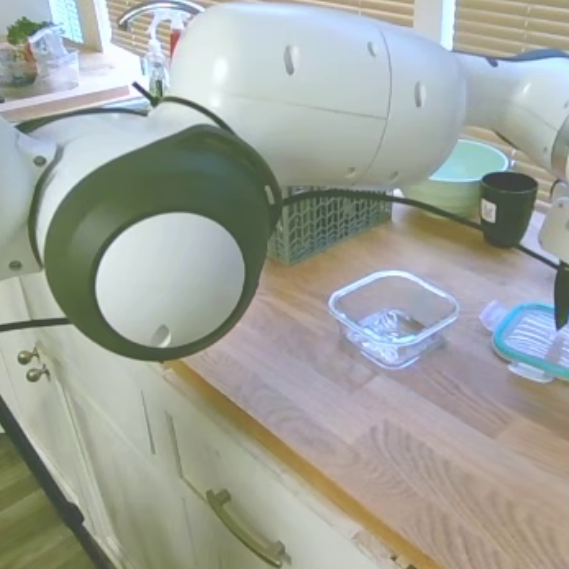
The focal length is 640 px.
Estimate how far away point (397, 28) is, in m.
0.381
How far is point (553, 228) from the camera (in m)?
0.702
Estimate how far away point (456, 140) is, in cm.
41.0
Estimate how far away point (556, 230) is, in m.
0.699
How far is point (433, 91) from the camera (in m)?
0.377
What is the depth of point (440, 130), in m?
0.388
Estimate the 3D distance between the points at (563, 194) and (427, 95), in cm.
35.3
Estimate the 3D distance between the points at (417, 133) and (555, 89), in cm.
22.3
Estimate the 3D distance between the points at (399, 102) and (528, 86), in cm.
24.2
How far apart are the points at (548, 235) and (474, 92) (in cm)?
23.5
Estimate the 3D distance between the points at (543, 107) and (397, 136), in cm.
22.7
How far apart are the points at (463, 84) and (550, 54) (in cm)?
22.2
